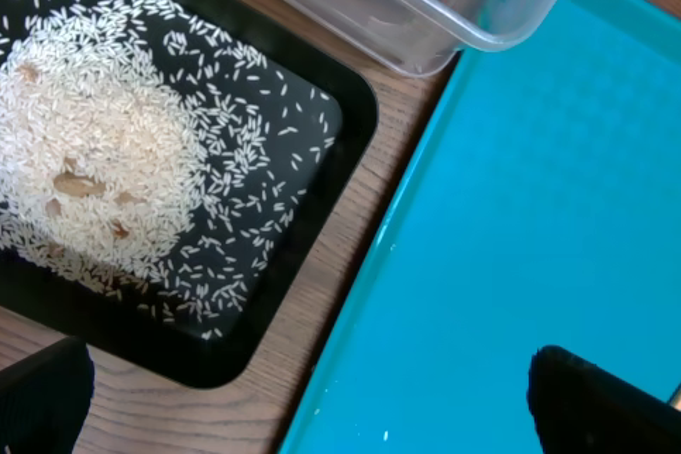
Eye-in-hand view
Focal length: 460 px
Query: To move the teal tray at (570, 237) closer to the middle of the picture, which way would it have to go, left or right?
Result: left
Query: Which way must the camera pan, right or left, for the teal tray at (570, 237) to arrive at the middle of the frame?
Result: right
